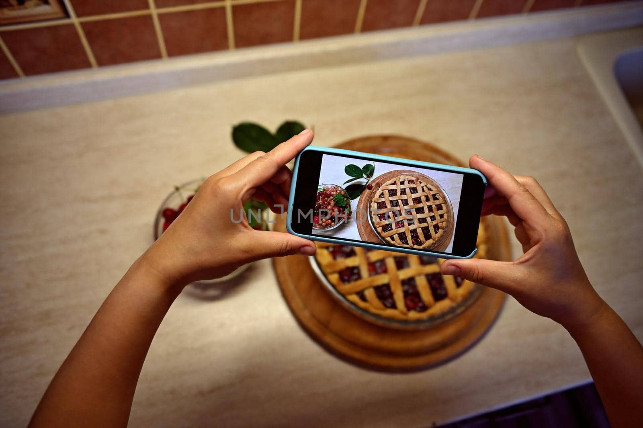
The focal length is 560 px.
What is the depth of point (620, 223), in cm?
94.0
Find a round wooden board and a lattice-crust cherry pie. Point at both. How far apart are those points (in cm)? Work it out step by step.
Round wooden board: at (369, 334), depth ~ 80.9 cm
Lattice-crust cherry pie: at (395, 279), depth ~ 80.5 cm
Gap in the image plane ~ 8.7 cm
Depth gap = 80.9 - 80.5 = 0.4 cm
Distance = sqrt(gap in the image plane**2 + depth gap**2) = sqrt(8.7**2 + 0.4**2) = 8.7 cm
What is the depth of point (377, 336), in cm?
80.9
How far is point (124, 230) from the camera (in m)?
0.854
